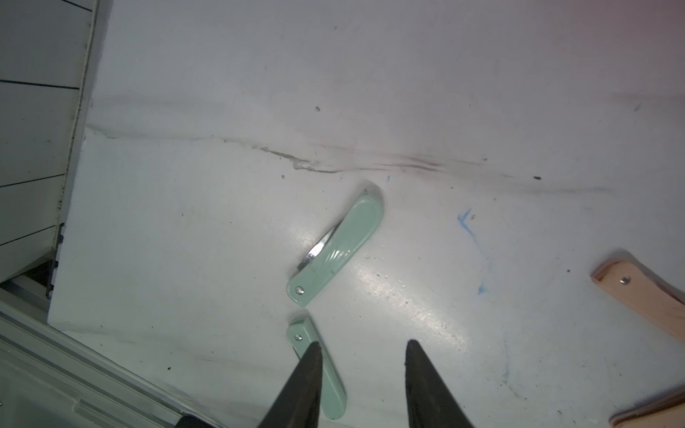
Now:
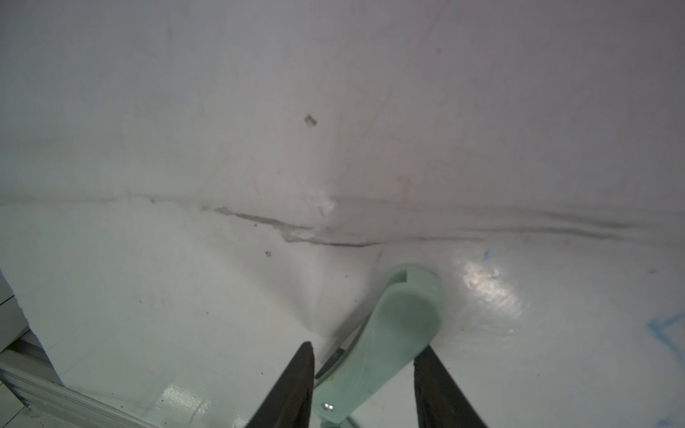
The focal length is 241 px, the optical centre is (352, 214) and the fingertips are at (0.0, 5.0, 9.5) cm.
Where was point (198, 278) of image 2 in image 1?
[234, 193]
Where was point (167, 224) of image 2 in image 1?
[228, 155]
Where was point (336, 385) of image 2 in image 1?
[312, 268]
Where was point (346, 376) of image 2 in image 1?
[321, 258]
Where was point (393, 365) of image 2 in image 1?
[353, 248]
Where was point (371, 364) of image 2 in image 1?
[339, 248]
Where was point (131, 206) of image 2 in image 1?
[210, 143]
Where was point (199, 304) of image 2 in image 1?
[227, 215]
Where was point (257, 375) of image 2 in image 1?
[243, 283]
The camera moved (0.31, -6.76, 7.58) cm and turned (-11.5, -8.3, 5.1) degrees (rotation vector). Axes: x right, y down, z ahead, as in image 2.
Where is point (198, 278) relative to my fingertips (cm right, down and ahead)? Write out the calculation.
Same point in image 1: (234, 193)
Lens distortion: small
Without the rotation = (234, 193) rotated by (11.5, 8.3, -5.1) degrees = (268, 154)
Parallax in y = 154 - 278 = -124 px
Pixels from centre = 154 - 214 = -60 px
Depth = (focal length · move down - pixels from centre · move ahead) / parallax = (241 · (-6.76) - (-60) · 7.58) / (-124) = (-1629.16 - (-454.8)) / (-124) = -1174.36 / (-124) = 9.5 cm
Right of the camera = (x - centre x) · depth / focal length = (198 - 352) · 9.5 / 241 = -6.1 cm
Down from the camera = (y - centre y) · depth / focal length = (278 - 214) · 9.5 / 241 = 2.5 cm
From the fingertips = (right, down, depth) - fingertips = (-6.1, 2.5, 9.5) - (0.0, 5.0, 9.5) = (-6.1, -2.5, 0.0) cm
Between the fingers? no
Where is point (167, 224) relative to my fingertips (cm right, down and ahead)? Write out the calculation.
Same point in image 1: (228, 155)
Lens distortion: small
Without the rotation = (228, 155) rotated by (11.5, 8.3, -5.1) degrees = (256, 116)
Parallax in y = 116 - 224 = -108 px
Pixels from centre = 116 - 214 = -98 px
Depth = (focal length · move down - pixels from centre · move ahead) / parallax = (241 · (-6.76) - (-98) · 7.58) / (-108) = (-1629.16 - (-742.84)) / (-108) = -886.32 / (-108) = 8.2 cm
Right of the camera = (x - centre x) · depth / focal length = (167 - 352) · 8.2 / 241 = -6.3 cm
Down from the camera = (y - centre y) · depth / focal length = (224 - 214) · 8.2 / 241 = 0.3 cm
From the fingertips = (right, down, depth) - fingertips = (-6.3, 0.3, 8.2) - (0.0, 5.0, 9.5) = (-6.3, -4.7, -1.3) cm
Between the fingers? no
